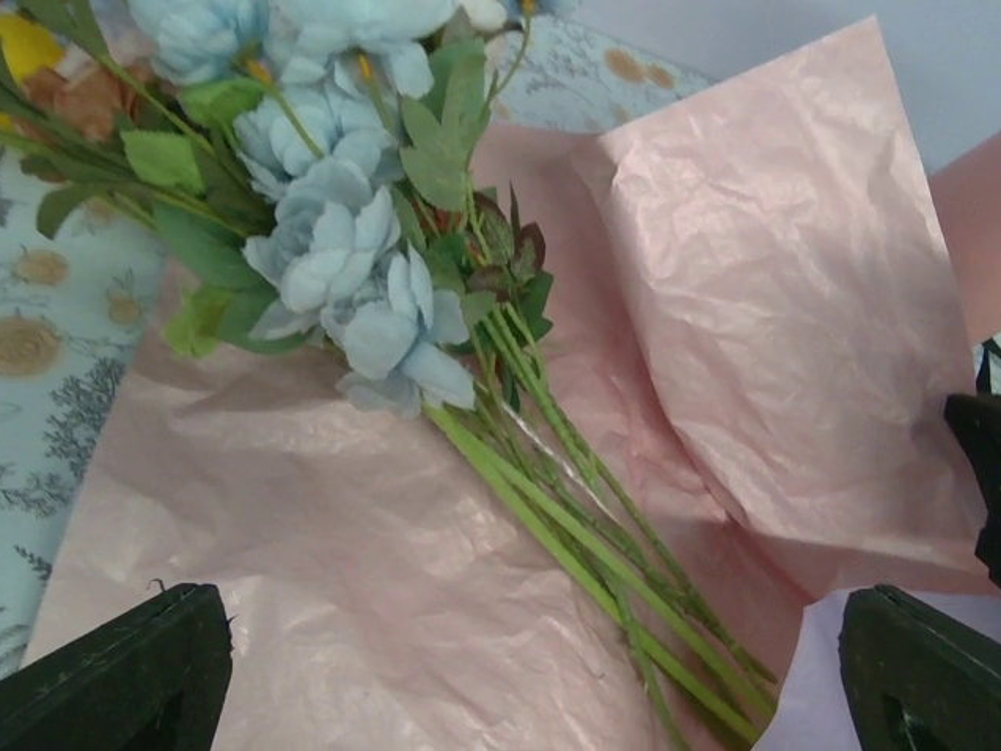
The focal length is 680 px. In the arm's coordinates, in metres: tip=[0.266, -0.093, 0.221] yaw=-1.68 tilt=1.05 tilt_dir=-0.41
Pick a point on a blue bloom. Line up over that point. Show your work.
Blue bloom: pixel (324, 247)
Spot straight below the gripper: (289, 721)
Offset right in the picture: about -0.029 m, after correcting for the viewing angle (in raw pixels, the point is right of the landing spot)
Offset up in the picture: about 0.150 m
Picture right, in the arm's axes = (cos(yaw), sin(yaw)) = (cos(-1.68), sin(-1.68)) = (-0.109, -0.994)
Picture up, in the arm's axes = (-sin(yaw), cos(yaw)) = (0.994, -0.109)
Move = offset right * picture right + offset up * picture up = -0.029 * (-0.109, -0.994) + 0.150 * (0.994, -0.109) = (0.152, 0.012) m
New position = tip + move = (0.266, -0.093) + (0.152, 0.012) = (0.418, -0.081) m
Length of the move = sqrt(0.152^2 + 0.012^2) = 0.152 m
Lined up already (within 0.02 m)? 0.152 >= 0.02, so no
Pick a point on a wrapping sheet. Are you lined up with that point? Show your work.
Wrapping sheet: pixel (759, 349)
Spot straight below the gripper: (289, 721)
Offset right in the picture: about 0.192 m
Offset up in the picture: about 0.174 m
Picture right, in the arm's axes = (cos(yaw), sin(yaw)) = (cos(-1.68), sin(-1.68)) = (-0.109, -0.994)
Picture up, in the arm's axes = (-sin(yaw), cos(yaw)) = (0.994, -0.109)
Move = offset right * picture right + offset up * picture up = 0.192 * (-0.109, -0.994) + 0.174 * (0.994, -0.109) = (0.152, -0.210) m
New position = tip + move = (0.266, -0.093) + (0.152, -0.210) = (0.418, -0.303) m
Length of the move = sqrt(0.152^2 + (-0.210)^2) = 0.259 m
Lined up (within 0.02 m)? 0.259 >= 0.02, so no
